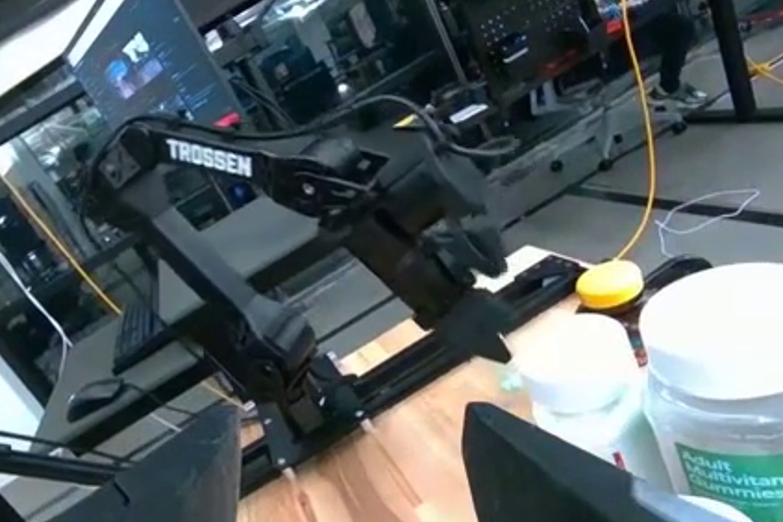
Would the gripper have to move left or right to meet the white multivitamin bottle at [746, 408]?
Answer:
Right
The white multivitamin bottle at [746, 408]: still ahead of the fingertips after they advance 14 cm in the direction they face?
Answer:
No
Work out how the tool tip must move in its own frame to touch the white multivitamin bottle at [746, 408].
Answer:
Right by 12.0 cm / down by 3.0 cm / forward by 6.1 cm
